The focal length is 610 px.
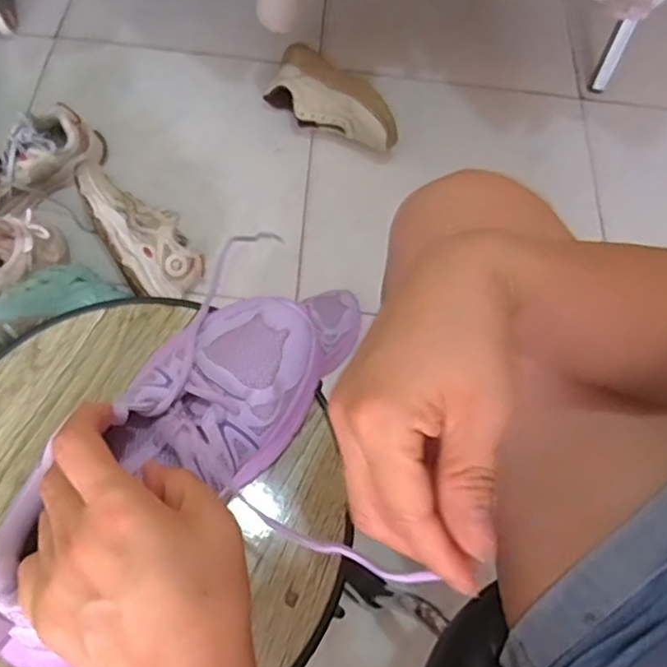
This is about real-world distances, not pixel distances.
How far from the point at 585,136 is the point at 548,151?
0.245ft

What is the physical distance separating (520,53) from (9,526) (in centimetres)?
110.0

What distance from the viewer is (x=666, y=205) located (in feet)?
3.546

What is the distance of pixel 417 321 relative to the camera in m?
0.246

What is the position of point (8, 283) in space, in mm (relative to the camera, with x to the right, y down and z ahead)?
(-399, -61, 714)

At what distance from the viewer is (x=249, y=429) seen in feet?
1.187

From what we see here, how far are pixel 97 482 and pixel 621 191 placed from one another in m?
1.056

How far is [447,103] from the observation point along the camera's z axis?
3.402 feet

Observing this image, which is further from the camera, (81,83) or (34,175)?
(81,83)

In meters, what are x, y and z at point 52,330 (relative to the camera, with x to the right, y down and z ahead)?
(-0.202, -0.002, 0.423)

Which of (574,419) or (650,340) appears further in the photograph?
(574,419)

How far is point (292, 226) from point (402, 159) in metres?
0.222

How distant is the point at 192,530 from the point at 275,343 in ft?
0.464

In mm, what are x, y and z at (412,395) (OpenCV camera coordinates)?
(29, 23, 238)

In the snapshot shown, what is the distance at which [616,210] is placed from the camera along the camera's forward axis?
108.4 centimetres

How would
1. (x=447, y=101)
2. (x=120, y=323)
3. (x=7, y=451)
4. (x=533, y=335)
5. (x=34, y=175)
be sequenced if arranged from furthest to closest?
(x=447, y=101) > (x=34, y=175) > (x=120, y=323) > (x=7, y=451) > (x=533, y=335)

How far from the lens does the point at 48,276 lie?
0.744 meters

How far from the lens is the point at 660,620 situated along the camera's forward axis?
15.60 inches

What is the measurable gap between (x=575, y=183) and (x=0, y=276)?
3.003 feet

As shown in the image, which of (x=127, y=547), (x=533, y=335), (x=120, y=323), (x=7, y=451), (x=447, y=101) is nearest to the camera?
(x=127, y=547)

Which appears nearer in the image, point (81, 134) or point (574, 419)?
point (574, 419)

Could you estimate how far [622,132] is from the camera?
107.6 centimetres

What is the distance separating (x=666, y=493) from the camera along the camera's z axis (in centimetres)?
40.0
